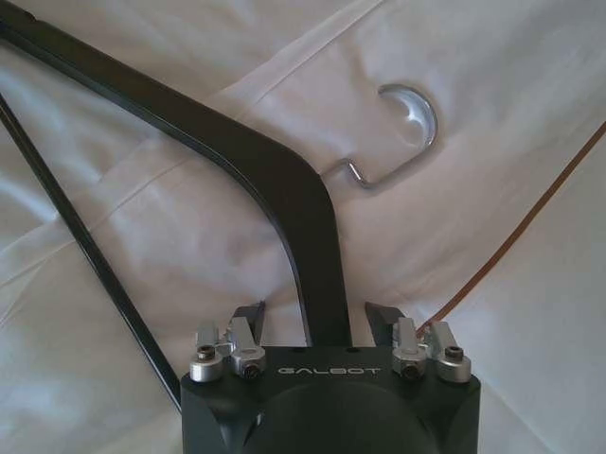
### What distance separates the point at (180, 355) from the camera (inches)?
7.9 inches.

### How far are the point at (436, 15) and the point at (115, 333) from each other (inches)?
12.0 inches.

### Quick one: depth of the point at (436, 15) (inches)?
10.9 inches.

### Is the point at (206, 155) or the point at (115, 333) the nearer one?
The point at (115, 333).

